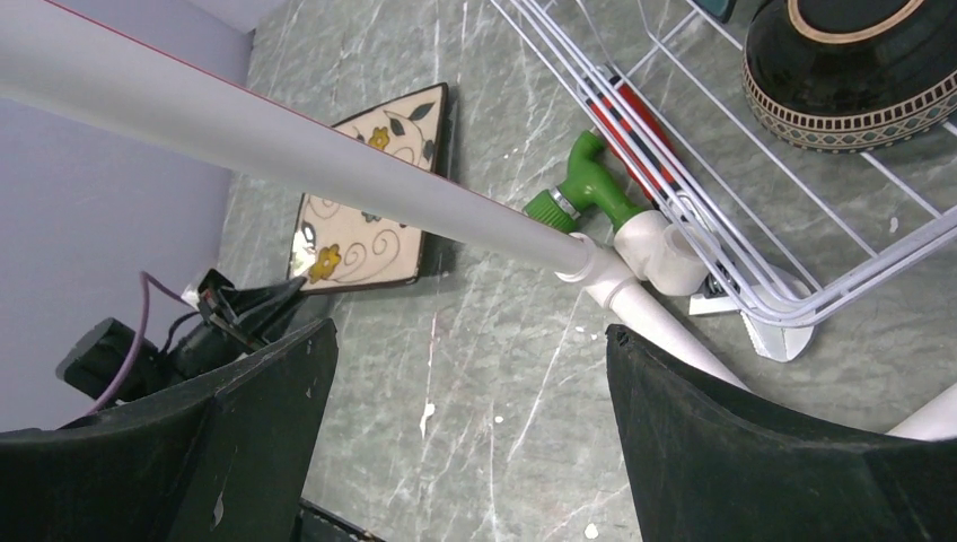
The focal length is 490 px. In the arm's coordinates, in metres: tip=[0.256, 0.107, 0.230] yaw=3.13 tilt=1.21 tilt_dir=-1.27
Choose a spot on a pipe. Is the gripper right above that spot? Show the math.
Pipe: pixel (81, 72)
Spot straight below the gripper: (696, 358)
Gap right in the picture ≈ -0.038 m
Gap up in the picture ≈ 0.055 m
Picture right, in the arm's axes = (cos(yaw), sin(yaw)) = (cos(3.13), sin(3.13)) = (-1.000, 0.012)
Picture up, in the arm's axes = (-sin(yaw), cos(yaw)) = (-0.012, -1.000)
Move = gap right * picture right + gap up * picture up = -0.038 * (-1.000, 0.012) + 0.055 * (-0.012, -1.000) = (0.037, -0.055) m
Target = tip + move = (0.256, 0.107) + (0.037, -0.055) = (0.293, 0.052) m
Distance to move = sqrt(0.037^2 + (-0.055)^2) = 0.066 m
Lined up (within 0.02 m)? 0.066 >= 0.02, so no
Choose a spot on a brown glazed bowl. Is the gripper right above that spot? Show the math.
Brown glazed bowl: pixel (849, 59)
Spot straight below the gripper: (696, 358)
Gap right in the picture ≈ 0.103 m
Gap up in the picture ≈ 0.126 m
Picture right, in the arm's axes = (cos(yaw), sin(yaw)) = (cos(3.13), sin(3.13)) = (-1.000, 0.012)
Picture up, in the arm's axes = (-sin(yaw), cos(yaw)) = (-0.012, -1.000)
Move = gap right * picture right + gap up * picture up = 0.103 * (-1.000, 0.012) + 0.126 * (-0.012, -1.000) = (-0.105, -0.125) m
Target = tip + move = (0.256, 0.107) + (-0.105, -0.125) = (0.151, -0.018) m
Distance to move = sqrt((-0.105)^2 + (-0.125)^2) = 0.163 m
Lined up (within 0.02 m)? 0.163 >= 0.02, so no
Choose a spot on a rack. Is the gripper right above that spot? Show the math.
Rack: pixel (765, 253)
Spot straight below the gripper: (696, 358)
Gap right in the picture ≈ 0.047 m
Gap up in the picture ≈ 0.061 m
Picture right, in the arm's axes = (cos(yaw), sin(yaw)) = (cos(3.13), sin(3.13)) = (-1.000, 0.012)
Picture up, in the arm's axes = (-sin(yaw), cos(yaw)) = (-0.012, -1.000)
Move = gap right * picture right + gap up * picture up = 0.047 * (-1.000, 0.012) + 0.061 * (-0.012, -1.000) = (-0.048, -0.060) m
Target = tip + move = (0.256, 0.107) + (-0.048, -0.060) = (0.208, 0.047) m
Distance to move = sqrt((-0.048)^2 + (-0.060)^2) = 0.077 m
Lined up (within 0.02 m)? 0.077 >= 0.02, so no
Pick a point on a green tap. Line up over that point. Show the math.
Green tap: pixel (589, 189)
Spot straight below the gripper: (696, 358)
Gap right in the picture ≈ -0.055 m
Gap up in the picture ≈ 0.120 m
Picture right, in the arm's axes = (cos(yaw), sin(yaw)) = (cos(3.13), sin(3.13)) = (-1.000, 0.012)
Picture up, in the arm's axes = (-sin(yaw), cos(yaw)) = (-0.012, -1.000)
Move = gap right * picture right + gap up * picture up = -0.055 * (-1.000, 0.012) + 0.120 * (-0.012, -1.000) = (0.054, -0.121) m
Target = tip + move = (0.256, 0.107) + (0.054, -0.121) = (0.310, -0.014) m
Distance to move = sqrt(0.054^2 + (-0.121)^2) = 0.133 m
Already lined up (within 0.02 m)? 0.133 >= 0.02, so no
